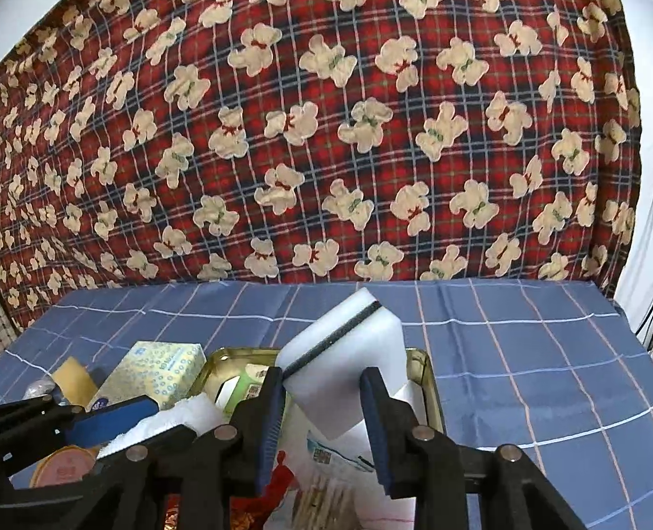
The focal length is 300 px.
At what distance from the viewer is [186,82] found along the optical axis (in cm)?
33.0

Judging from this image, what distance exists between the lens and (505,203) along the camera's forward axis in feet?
1.235

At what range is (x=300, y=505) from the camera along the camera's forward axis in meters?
0.132

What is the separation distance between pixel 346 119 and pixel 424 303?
0.878ft

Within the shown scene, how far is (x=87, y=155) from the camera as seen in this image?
382mm

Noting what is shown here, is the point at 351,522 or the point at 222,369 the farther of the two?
the point at 222,369

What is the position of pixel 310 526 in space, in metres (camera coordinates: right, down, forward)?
(-0.008, 0.146, 0.120)

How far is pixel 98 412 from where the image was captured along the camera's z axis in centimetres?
10.3

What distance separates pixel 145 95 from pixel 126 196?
17.5 centimetres

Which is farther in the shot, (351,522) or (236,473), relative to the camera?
(351,522)

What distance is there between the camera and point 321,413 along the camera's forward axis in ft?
0.378

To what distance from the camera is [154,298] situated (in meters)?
0.466

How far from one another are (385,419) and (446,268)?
40.2cm

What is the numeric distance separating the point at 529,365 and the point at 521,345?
34mm

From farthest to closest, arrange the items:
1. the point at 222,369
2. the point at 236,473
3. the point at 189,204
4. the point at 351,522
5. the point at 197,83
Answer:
the point at 189,204
the point at 197,83
the point at 222,369
the point at 351,522
the point at 236,473

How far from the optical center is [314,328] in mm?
122

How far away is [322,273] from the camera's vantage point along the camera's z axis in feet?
1.557

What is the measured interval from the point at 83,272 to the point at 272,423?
731 millimetres

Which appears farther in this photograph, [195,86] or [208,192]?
[208,192]

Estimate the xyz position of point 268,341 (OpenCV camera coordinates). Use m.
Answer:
(-0.070, 0.091, 0.344)

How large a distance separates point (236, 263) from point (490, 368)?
1.315 ft

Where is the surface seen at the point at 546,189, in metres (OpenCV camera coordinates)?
(0.332, -0.126, 0.354)

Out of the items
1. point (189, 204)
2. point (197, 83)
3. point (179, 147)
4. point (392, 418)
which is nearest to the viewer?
point (392, 418)
